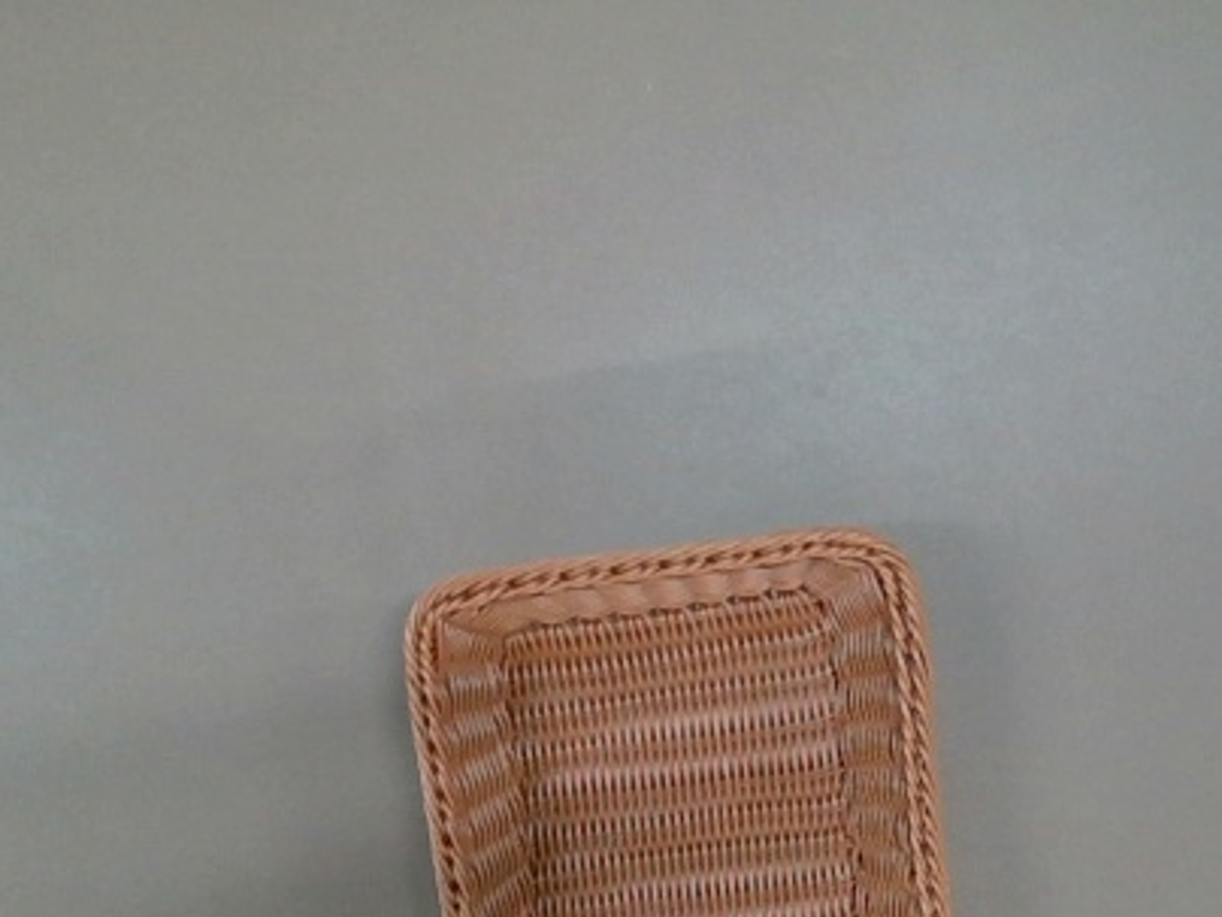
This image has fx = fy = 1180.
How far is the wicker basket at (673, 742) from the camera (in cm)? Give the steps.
Actual span ≈ 23.9 cm
Edges: (447, 915), (943, 858)
Apparent span = √((943 - 447)² + (915 - 858)²) = 499 px
Distance from the camera = focal length × actual span / apparent span = 1180 × 23.9 / 499 = 56.5 cm
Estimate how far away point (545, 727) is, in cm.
60.6
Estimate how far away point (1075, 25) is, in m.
0.565
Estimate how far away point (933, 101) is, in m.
0.570
